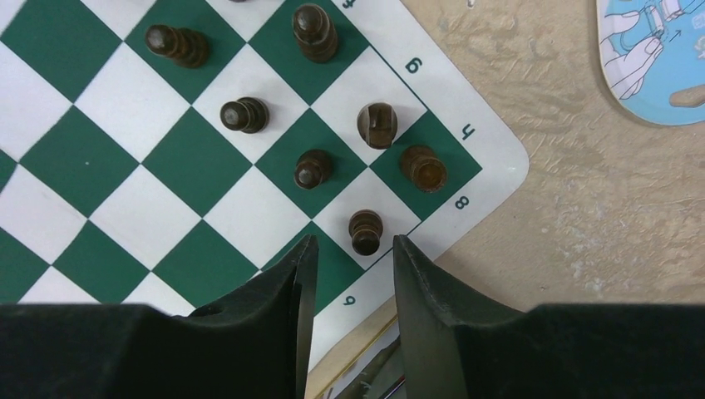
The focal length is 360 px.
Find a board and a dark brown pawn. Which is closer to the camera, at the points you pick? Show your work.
Board: pixel (155, 208), depth ≈ 17.0 cm
Dark brown pawn: pixel (314, 28), depth ≈ 11.4 cm
Compare the depths: 11.4 < 17.0
Answer: dark brown pawn
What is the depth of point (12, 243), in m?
0.174
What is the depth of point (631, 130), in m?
0.163
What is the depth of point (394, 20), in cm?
15.0
